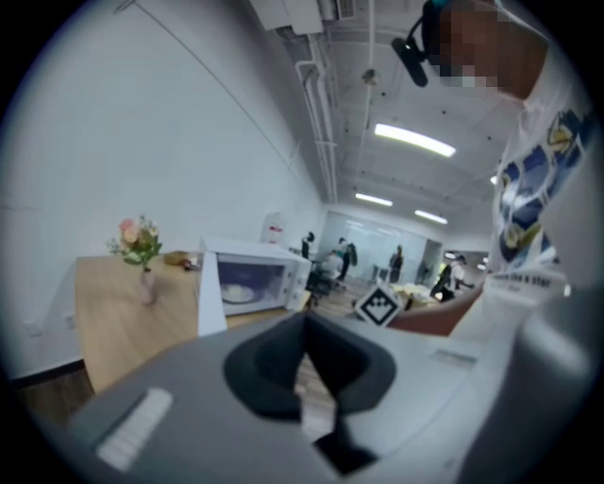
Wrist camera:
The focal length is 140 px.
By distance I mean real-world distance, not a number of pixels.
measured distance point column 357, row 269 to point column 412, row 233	2.5 m
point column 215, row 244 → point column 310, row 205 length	3.6 m
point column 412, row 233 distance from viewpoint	4.5 m
